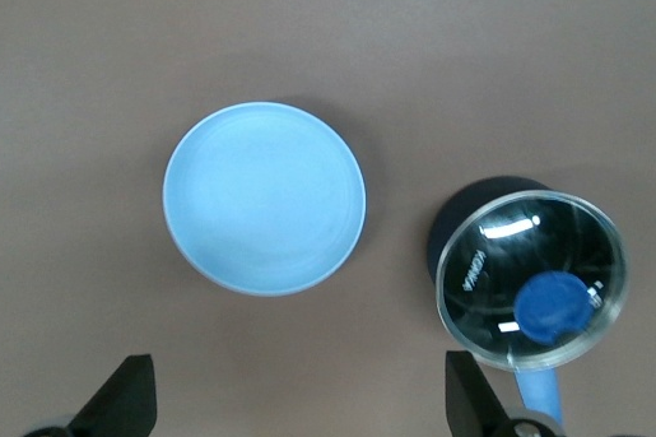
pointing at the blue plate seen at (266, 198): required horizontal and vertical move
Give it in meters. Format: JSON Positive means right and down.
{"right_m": -0.053, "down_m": -0.004}
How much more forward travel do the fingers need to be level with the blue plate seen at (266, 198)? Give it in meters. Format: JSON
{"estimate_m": 0.342}
